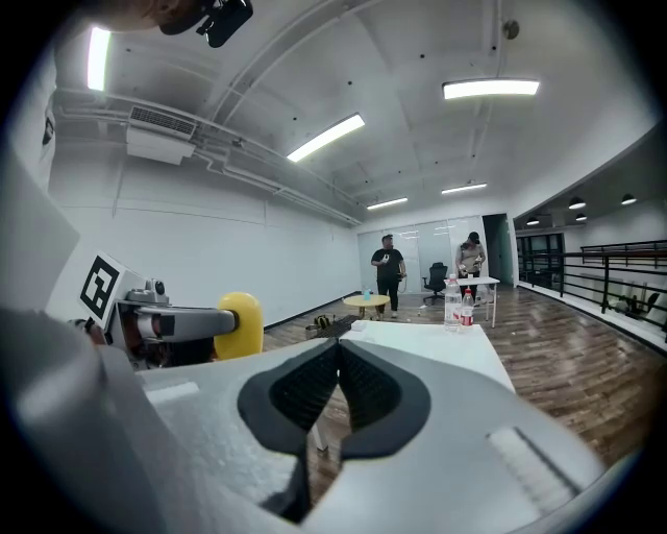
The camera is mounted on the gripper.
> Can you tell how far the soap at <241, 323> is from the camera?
0.5 ft
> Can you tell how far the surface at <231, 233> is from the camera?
7.9 ft
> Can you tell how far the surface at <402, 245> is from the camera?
16.7 ft
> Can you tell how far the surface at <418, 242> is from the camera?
15.8 ft
